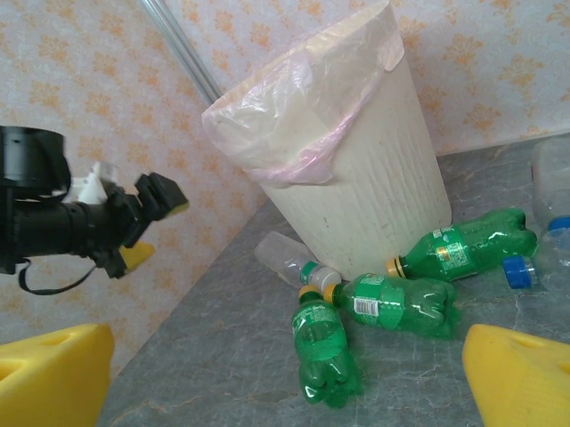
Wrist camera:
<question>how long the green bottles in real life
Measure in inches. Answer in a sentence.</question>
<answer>End to end, the green bottles spans about 5.7 inches.</answer>
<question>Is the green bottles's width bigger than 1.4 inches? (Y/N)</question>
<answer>Y</answer>
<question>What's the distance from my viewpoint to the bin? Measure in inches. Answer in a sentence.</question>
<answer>From the viewpoint of this photo, the bin is 15.1 inches away.</answer>
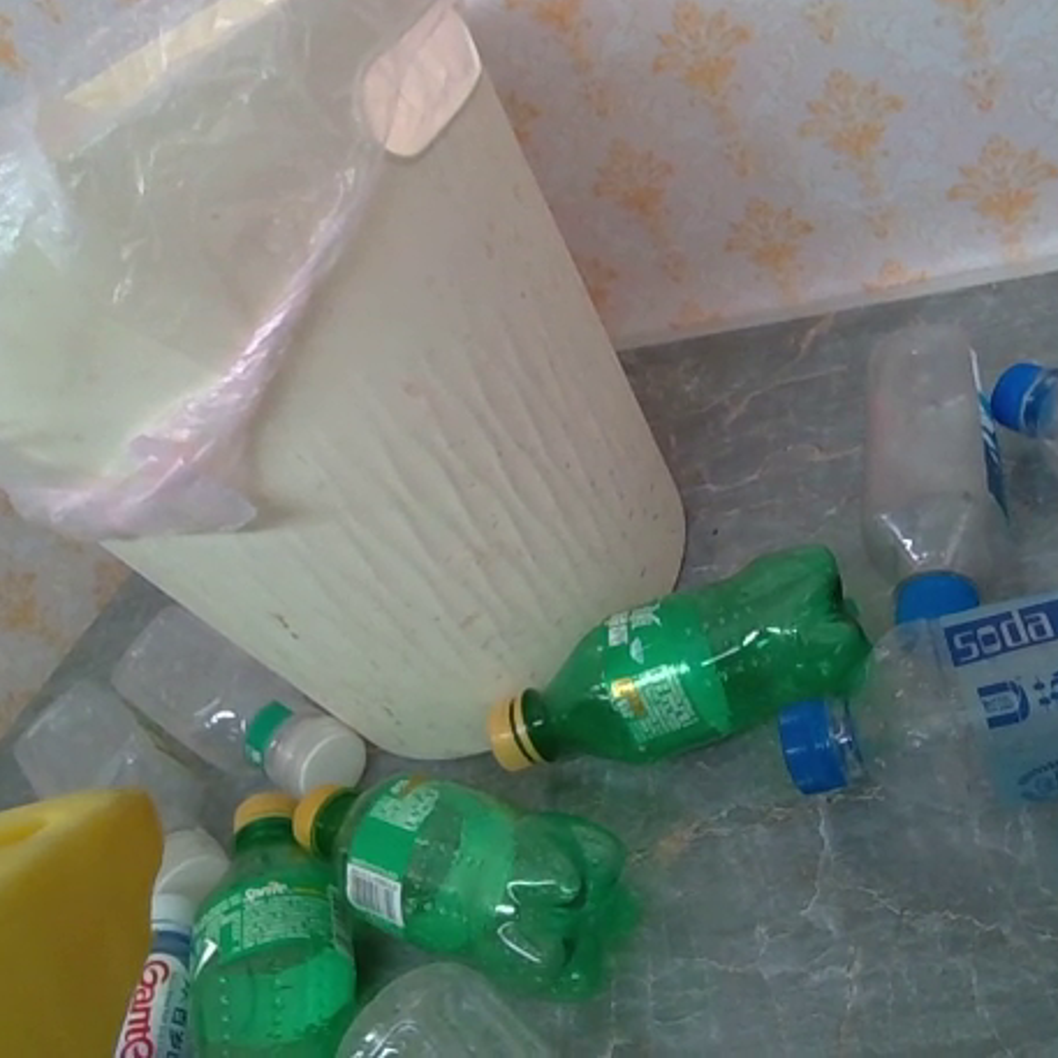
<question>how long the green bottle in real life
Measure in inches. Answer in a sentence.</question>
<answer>End to end, the green bottle spans about 6.2 inches.</answer>
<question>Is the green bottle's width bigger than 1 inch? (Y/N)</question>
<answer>Y</answer>
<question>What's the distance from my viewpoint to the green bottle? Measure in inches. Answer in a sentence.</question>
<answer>From the viewpoint of this photo, the green bottle is 13.7 inches away.</answer>
